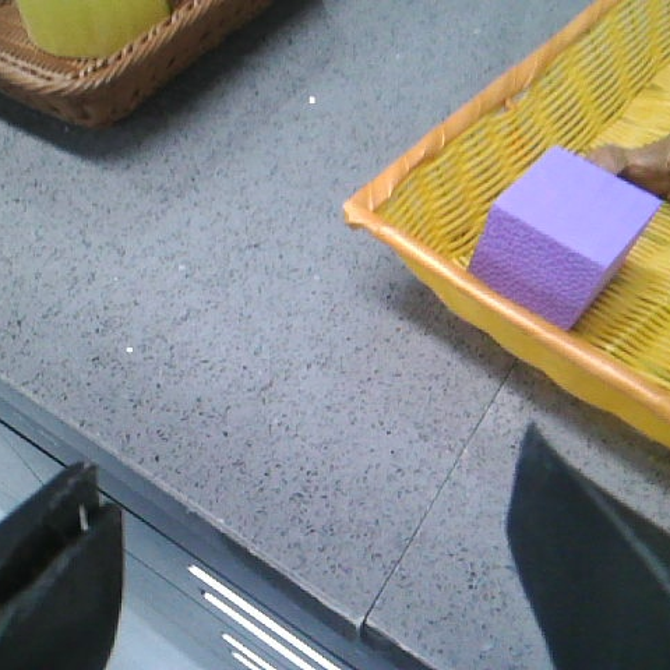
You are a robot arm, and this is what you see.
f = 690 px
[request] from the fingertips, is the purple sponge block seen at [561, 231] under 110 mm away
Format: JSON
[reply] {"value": false}
